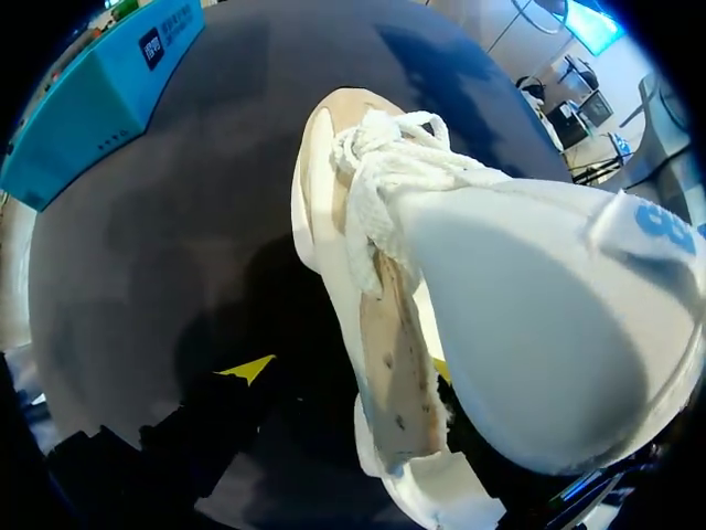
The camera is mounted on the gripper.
> camera distance: the point at [152, 297] less than the point at [279, 142]?
Yes
> camera distance: the point at [299, 434] less than the point at [217, 148]?
Yes
> So how far away from us is the point at [281, 203] in this picture? Tell me briefly.
The distance from the camera to the point at [281, 203] is 15.8 centimetres.
> Less than 6.2 centimetres between the lens and the point at [186, 158]?
No
> distance from camera to the point at [248, 175]? Tell me briefly.
The distance between the lens and the point at [248, 175] is 15.7 centimetres.
> So how far is the point at [281, 203] from the point at [299, 434]? Tell me briefly.
The point at [281, 203] and the point at [299, 434] sit about 16.8 centimetres from each other.
